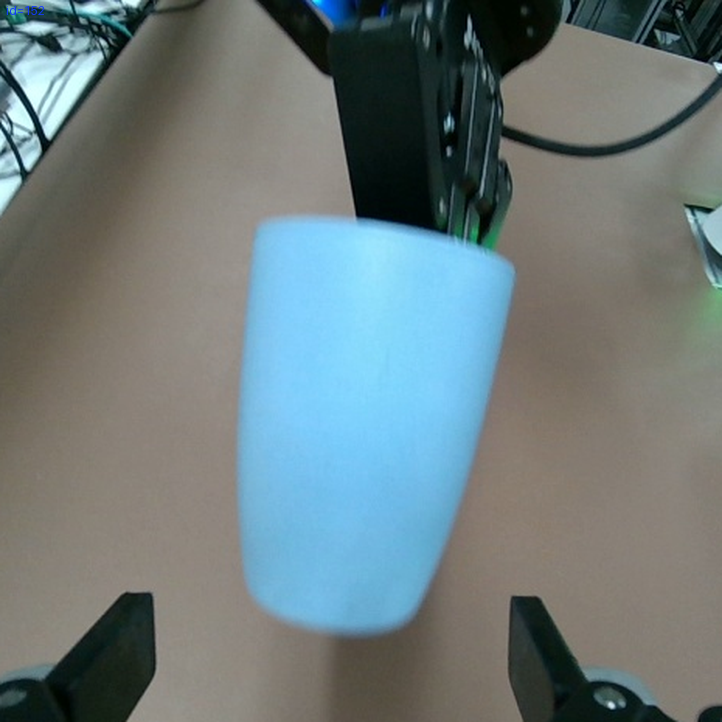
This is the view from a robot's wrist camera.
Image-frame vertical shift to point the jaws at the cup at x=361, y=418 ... up
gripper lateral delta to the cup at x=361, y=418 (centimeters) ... 0.7 right
